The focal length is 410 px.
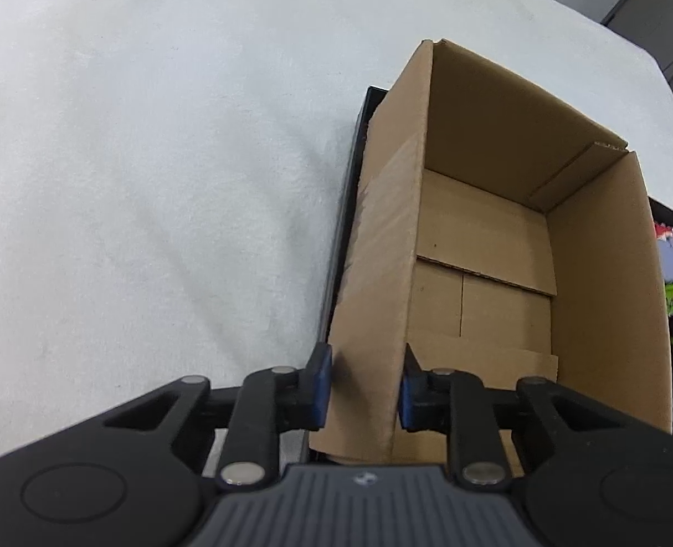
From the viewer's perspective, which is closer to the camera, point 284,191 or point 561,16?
point 284,191

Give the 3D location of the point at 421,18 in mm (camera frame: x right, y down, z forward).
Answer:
(87, -271, 373)

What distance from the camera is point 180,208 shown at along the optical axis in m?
0.242

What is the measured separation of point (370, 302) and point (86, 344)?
0.167 m

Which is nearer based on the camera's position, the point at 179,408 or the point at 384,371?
the point at 179,408

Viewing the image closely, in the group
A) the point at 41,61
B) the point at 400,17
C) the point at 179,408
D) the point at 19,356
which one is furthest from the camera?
the point at 400,17

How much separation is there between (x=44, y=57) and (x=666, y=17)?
5.521ft

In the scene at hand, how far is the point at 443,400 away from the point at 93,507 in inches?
3.29

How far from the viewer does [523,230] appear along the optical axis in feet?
0.899

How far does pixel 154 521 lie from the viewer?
0.048 metres

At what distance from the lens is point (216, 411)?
9.5 centimetres

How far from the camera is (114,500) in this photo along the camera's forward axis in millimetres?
50

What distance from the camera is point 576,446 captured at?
0.200 ft

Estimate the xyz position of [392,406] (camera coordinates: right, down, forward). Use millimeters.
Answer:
(16, 39, 115)

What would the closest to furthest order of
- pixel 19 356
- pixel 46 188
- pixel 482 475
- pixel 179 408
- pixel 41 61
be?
pixel 482 475 → pixel 179 408 → pixel 19 356 → pixel 46 188 → pixel 41 61

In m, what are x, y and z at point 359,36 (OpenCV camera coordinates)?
(0.018, -0.220, 0.340)

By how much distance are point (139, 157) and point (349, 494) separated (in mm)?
259

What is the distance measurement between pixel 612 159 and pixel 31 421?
39.2cm

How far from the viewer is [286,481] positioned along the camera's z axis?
0.060 metres

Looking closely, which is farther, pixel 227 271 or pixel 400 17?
pixel 400 17

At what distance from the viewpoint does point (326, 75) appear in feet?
1.018

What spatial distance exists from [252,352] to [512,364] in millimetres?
153

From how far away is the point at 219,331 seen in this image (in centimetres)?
22.2
